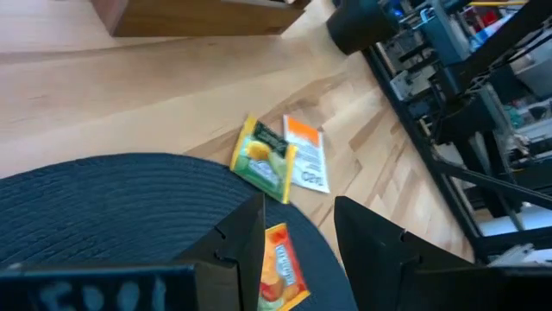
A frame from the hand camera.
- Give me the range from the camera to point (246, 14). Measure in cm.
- Maybe 28.7cm.
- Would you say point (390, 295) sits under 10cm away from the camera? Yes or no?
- Yes
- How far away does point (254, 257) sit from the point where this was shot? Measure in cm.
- Roughly 7.7cm from the viewpoint.
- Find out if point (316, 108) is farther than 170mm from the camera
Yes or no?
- Yes
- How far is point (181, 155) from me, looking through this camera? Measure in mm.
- Roughly 213mm.
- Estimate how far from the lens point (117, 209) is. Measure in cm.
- I'd say 16.6cm.
